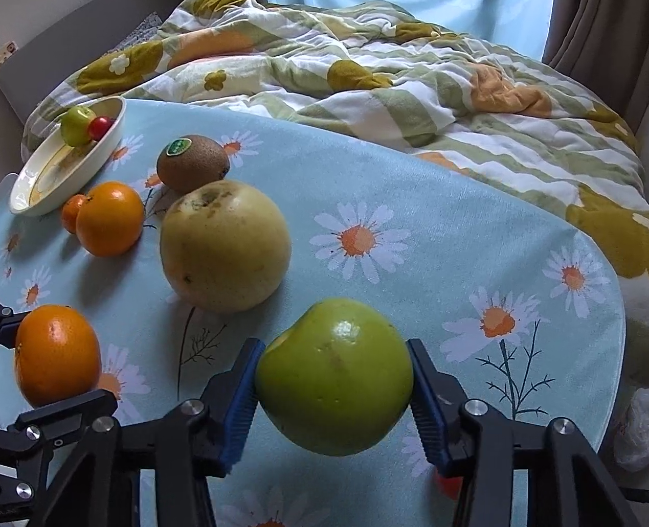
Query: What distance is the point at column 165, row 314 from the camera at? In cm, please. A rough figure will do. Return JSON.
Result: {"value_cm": 18}
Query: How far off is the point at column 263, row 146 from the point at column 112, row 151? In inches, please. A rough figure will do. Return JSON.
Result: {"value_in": 7}
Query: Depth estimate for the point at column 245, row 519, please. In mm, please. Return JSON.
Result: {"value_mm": 117}
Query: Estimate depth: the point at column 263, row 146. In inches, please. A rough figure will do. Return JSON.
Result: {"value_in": 10}
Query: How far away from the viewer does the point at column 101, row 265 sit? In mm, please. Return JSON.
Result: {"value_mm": 208}
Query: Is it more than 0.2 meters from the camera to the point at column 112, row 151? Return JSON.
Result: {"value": true}
